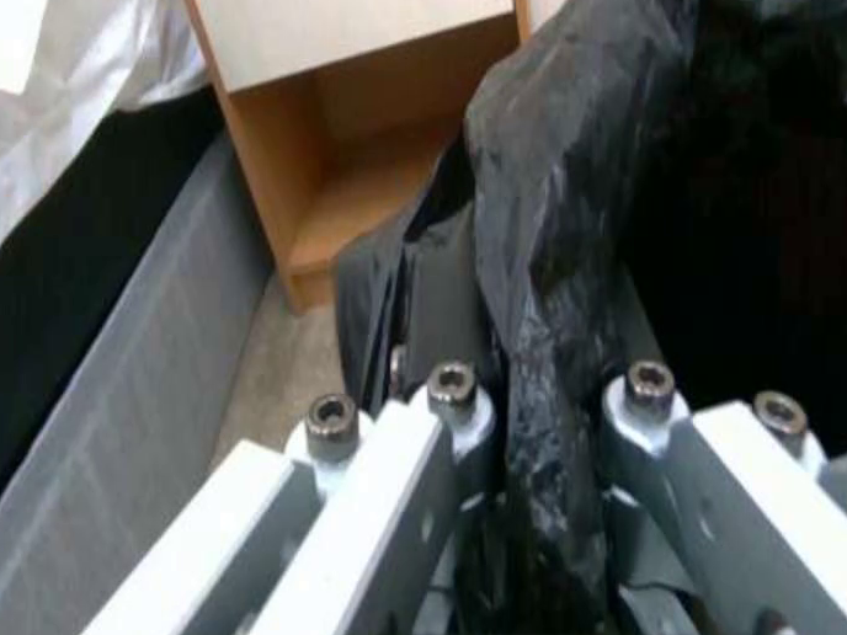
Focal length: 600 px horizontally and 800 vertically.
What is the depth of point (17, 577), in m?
0.449
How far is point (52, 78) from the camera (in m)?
0.524
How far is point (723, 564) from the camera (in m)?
0.077
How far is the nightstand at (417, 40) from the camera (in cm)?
73.7
